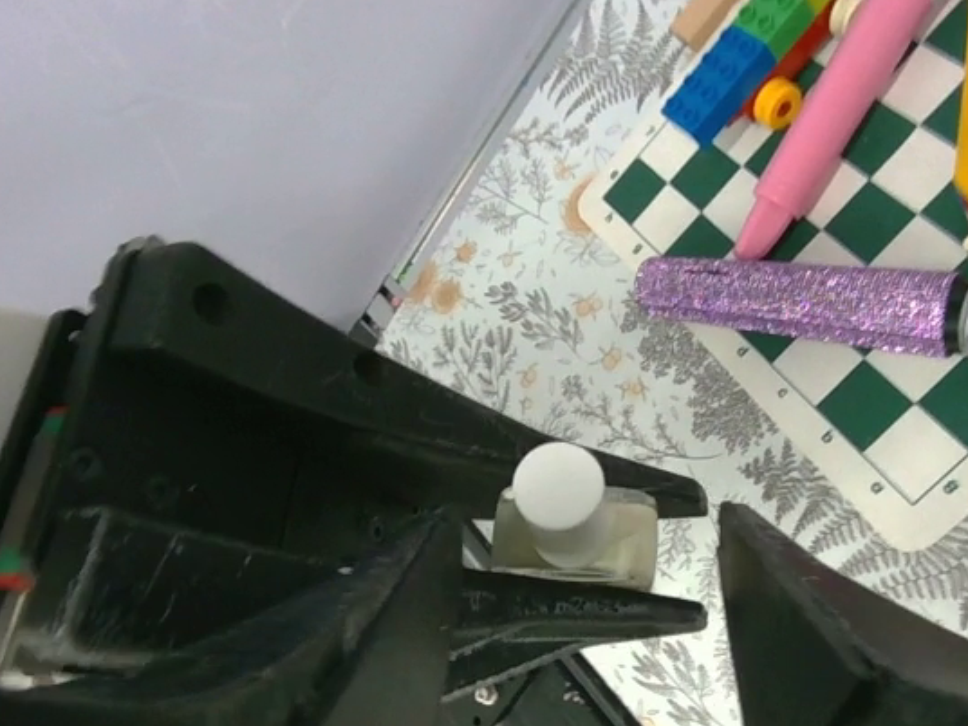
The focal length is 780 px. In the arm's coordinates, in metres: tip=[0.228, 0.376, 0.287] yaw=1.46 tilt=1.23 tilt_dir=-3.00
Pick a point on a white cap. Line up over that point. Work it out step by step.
White cap: at (558, 475)
Going straight down, the gripper lands at: (586, 521)
Offset right in the picture ≈ 0.006 m (as if seen from straight overhead; perspective puts the point's pixel left of the landing spot)
Offset up in the picture ≈ 0.006 m
Picture right, in the arm's axes = (cos(yaw), sin(yaw)) = (cos(1.46), sin(1.46)) = (0.111, 0.994)
Picture up, in the arm's axes = (-sin(yaw), cos(yaw)) = (-0.994, 0.111)
Move = offset right × picture right + offset up × picture up = 0.006 × (0.111, 0.994) + 0.006 × (-0.994, 0.111) = (-0.005, 0.007) m
New position = tip + move = (0.228, 0.376) + (-0.005, 0.007) = (0.223, 0.383) m
Distance to move = √((-0.005)² + 0.007²) = 0.009 m
Lined up to begin with (within 0.02 m)? 0.009 < 0.02, so yes
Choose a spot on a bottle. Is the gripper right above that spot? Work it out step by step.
Bottle: at (575, 526)
Going straight down, the gripper lands at: (586, 521)
Offset right in the picture ≈ 0.006 m
Offset up in the picture ≈ -0.002 m
Picture right, in the arm's axes = (cos(yaw), sin(yaw)) = (cos(1.46), sin(1.46)) = (0.111, 0.994)
Picture up, in the arm's axes = (-sin(yaw), cos(yaw)) = (-0.994, 0.111)
Move = offset right × picture right + offset up × picture up = 0.006 × (0.111, 0.994) + (-0.002) × (-0.994, 0.111) = (0.003, 0.006) m
New position = tip + move = (0.228, 0.376) + (0.003, 0.006) = (0.231, 0.382) m
Distance to move = √(0.003² + 0.006²) = 0.007 m
Lined up (within 0.02 m)? 0.007 < 0.02, so yes
